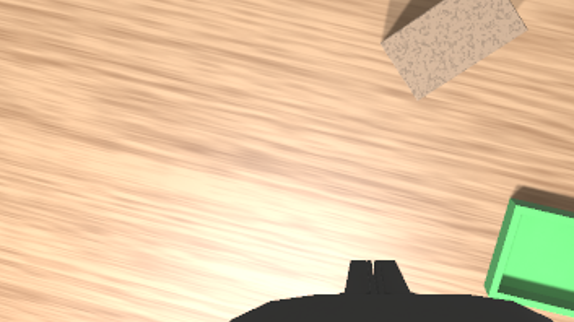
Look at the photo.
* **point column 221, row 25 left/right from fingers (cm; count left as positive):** 12.6
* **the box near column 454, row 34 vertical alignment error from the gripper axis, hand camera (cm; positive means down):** -7.9
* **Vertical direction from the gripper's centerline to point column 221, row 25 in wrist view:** up
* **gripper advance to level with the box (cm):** 22.7
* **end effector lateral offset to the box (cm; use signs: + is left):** -7.5
